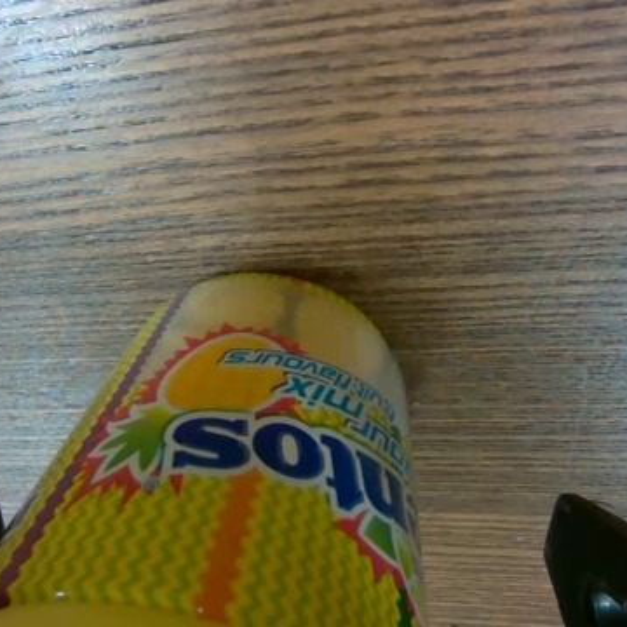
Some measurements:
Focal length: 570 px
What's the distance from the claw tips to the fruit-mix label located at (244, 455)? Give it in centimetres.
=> 3.3
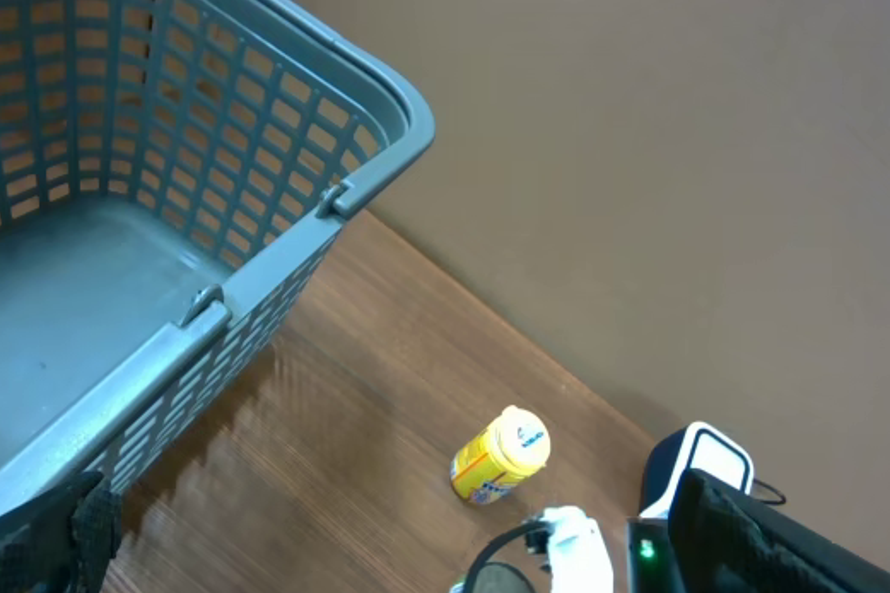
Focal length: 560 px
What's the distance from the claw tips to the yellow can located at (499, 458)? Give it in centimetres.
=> 40.2
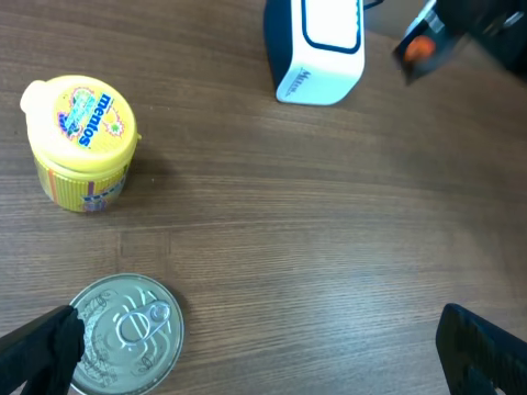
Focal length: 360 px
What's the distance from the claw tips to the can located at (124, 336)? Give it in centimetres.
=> 16.3
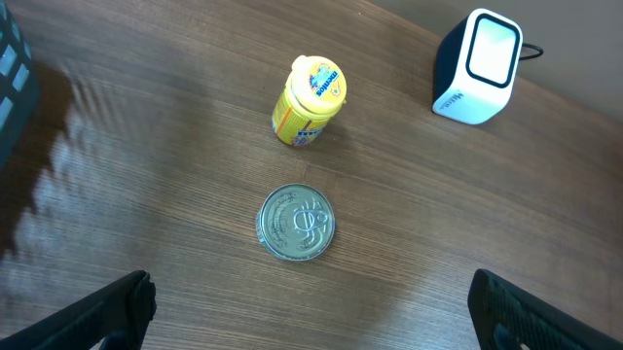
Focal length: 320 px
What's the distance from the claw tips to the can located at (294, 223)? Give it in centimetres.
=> 21.1
